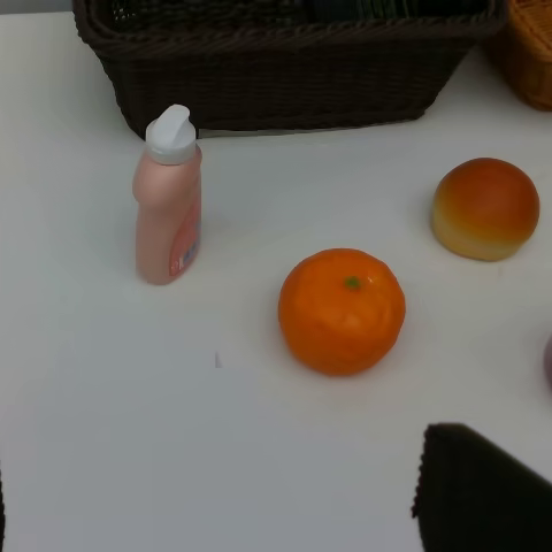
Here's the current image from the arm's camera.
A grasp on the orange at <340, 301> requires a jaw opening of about 7.2 centimetres.
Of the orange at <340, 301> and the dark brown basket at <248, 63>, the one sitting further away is the dark brown basket.
